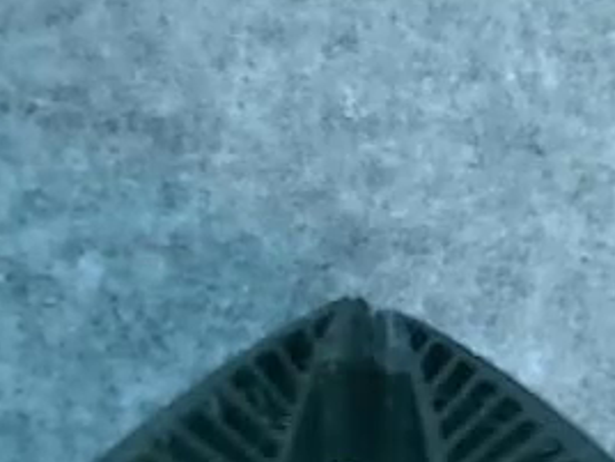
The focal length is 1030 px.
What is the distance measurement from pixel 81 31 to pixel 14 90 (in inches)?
0.49

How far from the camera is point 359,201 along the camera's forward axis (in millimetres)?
143

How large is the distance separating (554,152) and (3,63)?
0.258 ft

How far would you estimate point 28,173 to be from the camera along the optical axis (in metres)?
0.15

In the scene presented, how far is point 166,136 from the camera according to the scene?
5.80 inches

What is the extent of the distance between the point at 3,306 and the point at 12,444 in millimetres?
18

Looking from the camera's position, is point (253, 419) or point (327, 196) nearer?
point (253, 419)

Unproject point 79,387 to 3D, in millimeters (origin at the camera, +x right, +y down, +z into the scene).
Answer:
(-30, 20, 145)

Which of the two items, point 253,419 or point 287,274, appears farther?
point 287,274

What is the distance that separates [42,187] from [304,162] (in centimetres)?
3.6

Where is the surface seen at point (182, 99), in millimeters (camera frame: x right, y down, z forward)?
(-18, -18, 148)

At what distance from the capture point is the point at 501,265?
0.14 meters

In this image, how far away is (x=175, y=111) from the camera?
14.8 centimetres

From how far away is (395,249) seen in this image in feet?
0.47

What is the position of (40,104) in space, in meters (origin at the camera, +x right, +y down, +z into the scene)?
(-0.037, -0.018, 0.150)

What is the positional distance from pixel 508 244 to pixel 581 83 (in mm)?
25

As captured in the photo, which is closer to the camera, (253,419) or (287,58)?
(253,419)

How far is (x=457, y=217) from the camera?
0.14 meters

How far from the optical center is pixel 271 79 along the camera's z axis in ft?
0.48

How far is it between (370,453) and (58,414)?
0.158 feet

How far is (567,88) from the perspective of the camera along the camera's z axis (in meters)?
0.14
